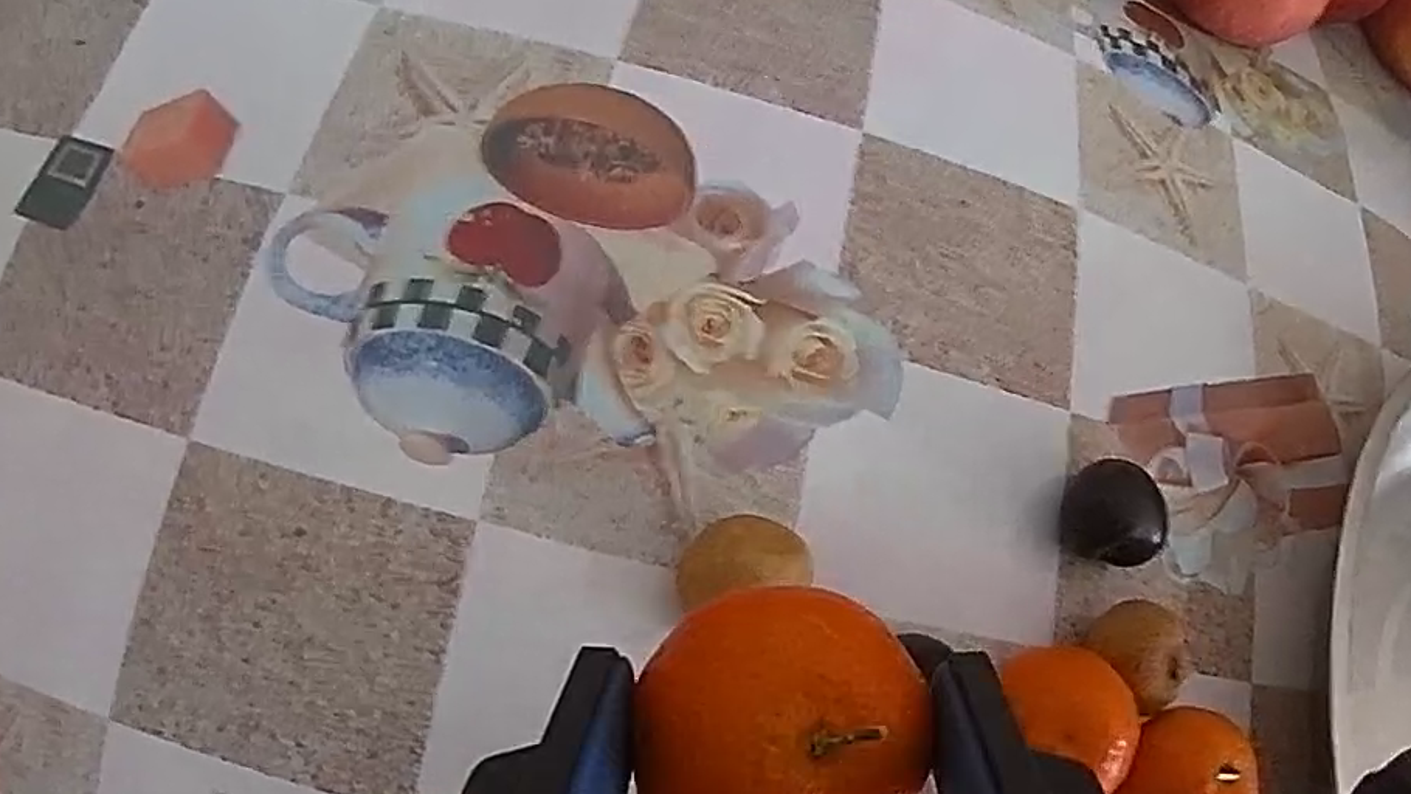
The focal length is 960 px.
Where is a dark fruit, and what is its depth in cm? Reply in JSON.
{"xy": [1112, 517], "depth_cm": 21.0}
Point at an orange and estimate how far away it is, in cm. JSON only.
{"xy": [785, 734], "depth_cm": 10.3}
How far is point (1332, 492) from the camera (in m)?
0.257
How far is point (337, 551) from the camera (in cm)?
17.7
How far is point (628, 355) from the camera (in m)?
0.208
